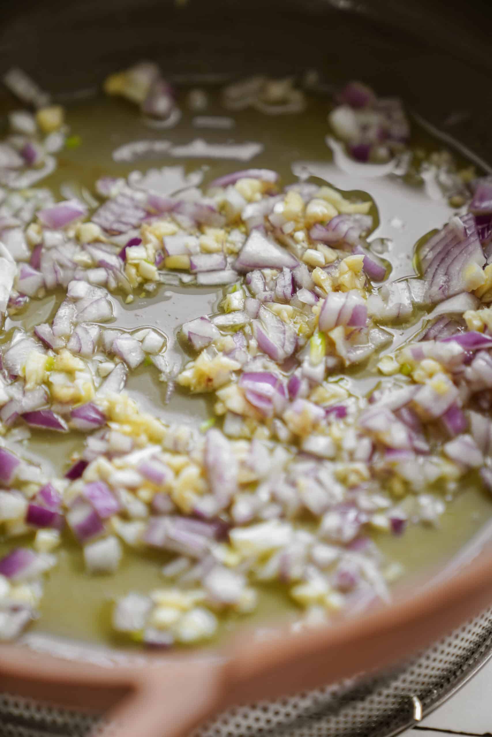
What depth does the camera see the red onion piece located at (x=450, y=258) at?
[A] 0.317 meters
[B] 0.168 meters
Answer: A
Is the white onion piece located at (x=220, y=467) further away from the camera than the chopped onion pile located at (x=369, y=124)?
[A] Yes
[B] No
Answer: B
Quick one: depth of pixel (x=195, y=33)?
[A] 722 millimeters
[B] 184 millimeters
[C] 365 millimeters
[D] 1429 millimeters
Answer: C
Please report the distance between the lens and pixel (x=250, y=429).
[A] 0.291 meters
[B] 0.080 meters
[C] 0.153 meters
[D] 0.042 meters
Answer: A
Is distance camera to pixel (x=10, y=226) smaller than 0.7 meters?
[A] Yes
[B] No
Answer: A
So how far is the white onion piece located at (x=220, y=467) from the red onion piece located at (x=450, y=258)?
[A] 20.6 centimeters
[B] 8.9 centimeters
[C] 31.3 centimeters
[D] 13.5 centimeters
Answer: B
